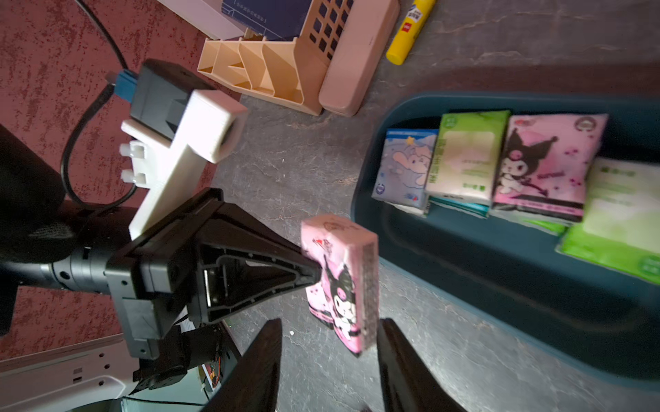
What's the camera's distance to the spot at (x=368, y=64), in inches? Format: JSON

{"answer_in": 12.8}

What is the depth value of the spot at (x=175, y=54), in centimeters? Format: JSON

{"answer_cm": 50.6}

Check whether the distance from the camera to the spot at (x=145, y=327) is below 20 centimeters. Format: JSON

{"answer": true}

